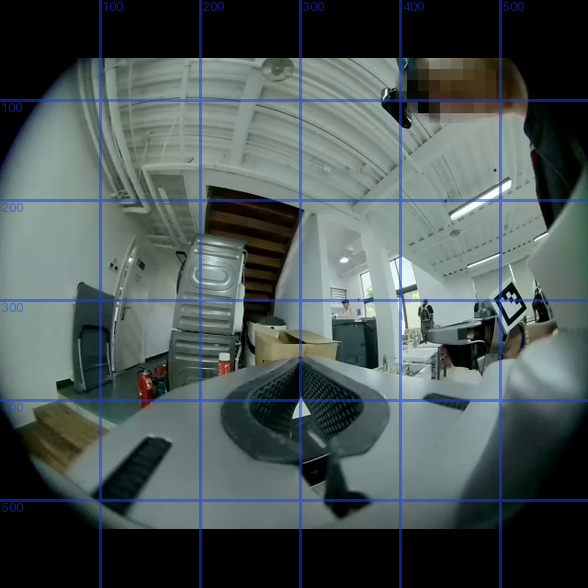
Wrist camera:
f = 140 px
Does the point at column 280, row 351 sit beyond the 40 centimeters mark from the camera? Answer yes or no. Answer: Yes.
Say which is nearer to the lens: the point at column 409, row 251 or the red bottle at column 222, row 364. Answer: The red bottle at column 222, row 364.
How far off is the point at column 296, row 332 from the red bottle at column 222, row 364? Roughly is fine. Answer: 83 centimeters.
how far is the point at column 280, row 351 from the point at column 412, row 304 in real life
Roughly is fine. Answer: 779 centimeters.
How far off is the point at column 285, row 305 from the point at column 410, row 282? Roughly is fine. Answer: 702 centimeters.
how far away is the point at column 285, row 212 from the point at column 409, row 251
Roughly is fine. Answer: 293 centimeters.
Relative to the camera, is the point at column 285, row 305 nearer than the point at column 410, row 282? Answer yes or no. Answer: Yes.
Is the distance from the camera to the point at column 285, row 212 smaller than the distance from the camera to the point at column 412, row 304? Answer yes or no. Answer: Yes.
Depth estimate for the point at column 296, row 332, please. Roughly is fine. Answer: 137 centimeters.
